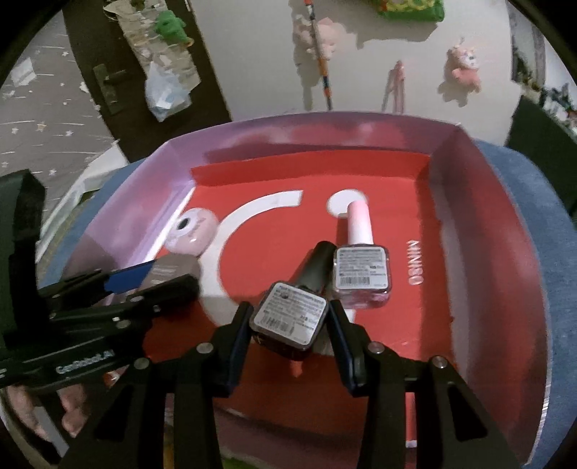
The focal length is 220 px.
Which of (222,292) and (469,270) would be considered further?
(222,292)

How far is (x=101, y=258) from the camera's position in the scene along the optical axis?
0.17 meters

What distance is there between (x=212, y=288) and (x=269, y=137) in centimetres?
14.7

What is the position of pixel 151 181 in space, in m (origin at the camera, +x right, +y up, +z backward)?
(-0.162, 0.082, -0.216)

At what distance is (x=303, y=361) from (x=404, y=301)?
7.2 centimetres

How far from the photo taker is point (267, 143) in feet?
0.65

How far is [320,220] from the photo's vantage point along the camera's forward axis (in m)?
0.18

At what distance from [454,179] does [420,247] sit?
0.07m

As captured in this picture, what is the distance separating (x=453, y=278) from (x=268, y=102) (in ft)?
4.61

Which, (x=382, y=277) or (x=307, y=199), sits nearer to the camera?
(x=382, y=277)

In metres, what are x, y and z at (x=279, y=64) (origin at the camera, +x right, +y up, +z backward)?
(-0.052, 1.033, -0.906)

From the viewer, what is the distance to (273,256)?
0.553 feet

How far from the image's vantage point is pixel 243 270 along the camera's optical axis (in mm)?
166

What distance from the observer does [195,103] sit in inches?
37.11

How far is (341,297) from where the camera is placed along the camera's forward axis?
12.1 cm

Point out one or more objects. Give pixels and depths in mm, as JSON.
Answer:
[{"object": "dark nail polish bottle", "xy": [288, 317], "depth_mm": 102}, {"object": "pink nail polish bottle", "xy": [360, 274], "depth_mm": 119}]

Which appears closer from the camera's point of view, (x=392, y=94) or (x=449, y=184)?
(x=449, y=184)

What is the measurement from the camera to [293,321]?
0.328 ft
